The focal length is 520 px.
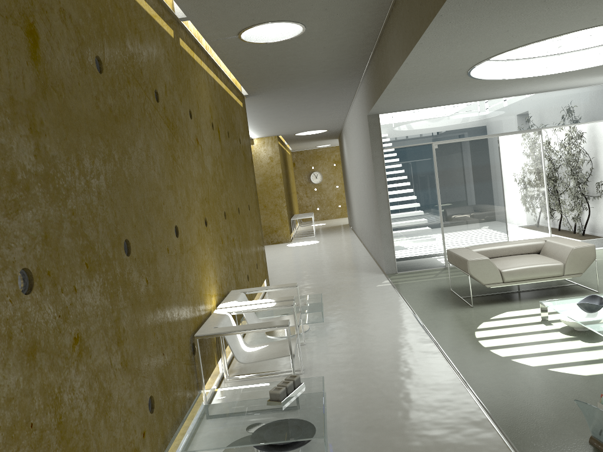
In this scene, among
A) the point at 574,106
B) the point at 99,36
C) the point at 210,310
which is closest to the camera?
the point at 99,36

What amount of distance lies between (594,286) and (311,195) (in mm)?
17944

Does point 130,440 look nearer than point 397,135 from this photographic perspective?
Yes

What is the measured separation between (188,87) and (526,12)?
9.47 ft

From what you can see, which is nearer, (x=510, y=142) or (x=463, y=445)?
(x=463, y=445)

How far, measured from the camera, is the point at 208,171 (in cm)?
528

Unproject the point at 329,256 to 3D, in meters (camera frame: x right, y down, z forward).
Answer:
(0.64, 0.70, 11.89)

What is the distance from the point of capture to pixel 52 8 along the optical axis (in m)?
2.35

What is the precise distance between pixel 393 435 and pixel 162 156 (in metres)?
2.48

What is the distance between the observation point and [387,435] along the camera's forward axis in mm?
3374

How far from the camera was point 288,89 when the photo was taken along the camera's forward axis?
876cm

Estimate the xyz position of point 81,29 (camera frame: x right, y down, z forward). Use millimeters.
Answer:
(-1112, -993, 2639)

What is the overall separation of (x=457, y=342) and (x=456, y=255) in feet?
5.90

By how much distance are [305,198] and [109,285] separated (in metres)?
21.4

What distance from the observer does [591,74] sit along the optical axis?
23.9ft

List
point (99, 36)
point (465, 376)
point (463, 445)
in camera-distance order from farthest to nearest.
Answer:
point (465, 376)
point (463, 445)
point (99, 36)

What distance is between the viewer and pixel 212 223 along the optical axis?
517 centimetres

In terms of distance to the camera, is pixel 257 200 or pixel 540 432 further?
pixel 257 200

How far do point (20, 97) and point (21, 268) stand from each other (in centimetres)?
66

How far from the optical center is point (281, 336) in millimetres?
5931

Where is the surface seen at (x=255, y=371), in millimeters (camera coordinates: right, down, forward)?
(-435, 1366, 4916)

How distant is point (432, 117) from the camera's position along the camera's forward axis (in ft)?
28.4

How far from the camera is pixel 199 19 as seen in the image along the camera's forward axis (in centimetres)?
480
